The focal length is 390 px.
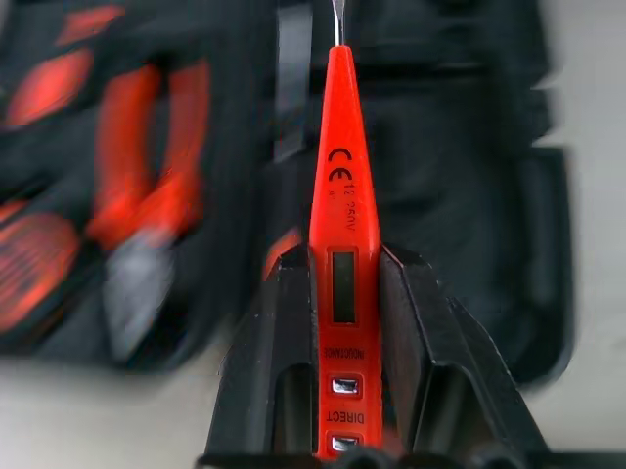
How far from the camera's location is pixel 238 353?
63 millimetres

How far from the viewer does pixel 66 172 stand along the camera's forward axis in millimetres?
191

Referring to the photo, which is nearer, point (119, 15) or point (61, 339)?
point (61, 339)

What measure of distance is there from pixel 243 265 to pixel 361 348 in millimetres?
91

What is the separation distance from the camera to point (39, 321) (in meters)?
0.173

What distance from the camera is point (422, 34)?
0.626ft

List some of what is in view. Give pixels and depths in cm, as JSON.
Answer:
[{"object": "slim all-orange screwdriver", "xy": [335, 147], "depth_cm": 9.3}]

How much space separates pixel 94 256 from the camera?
0.179 metres

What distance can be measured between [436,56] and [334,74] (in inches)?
4.83

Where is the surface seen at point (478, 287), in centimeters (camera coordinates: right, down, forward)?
(7.4, 2.2, 17.2)

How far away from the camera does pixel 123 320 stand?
0.171m

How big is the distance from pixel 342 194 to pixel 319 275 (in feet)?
0.064

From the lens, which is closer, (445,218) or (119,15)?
(445,218)

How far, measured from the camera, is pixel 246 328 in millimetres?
67

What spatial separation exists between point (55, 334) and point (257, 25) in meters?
0.178

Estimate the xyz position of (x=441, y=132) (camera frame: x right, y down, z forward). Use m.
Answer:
(0.061, -0.050, 0.183)

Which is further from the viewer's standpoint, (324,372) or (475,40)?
(475,40)

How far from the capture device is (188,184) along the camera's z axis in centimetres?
18.2
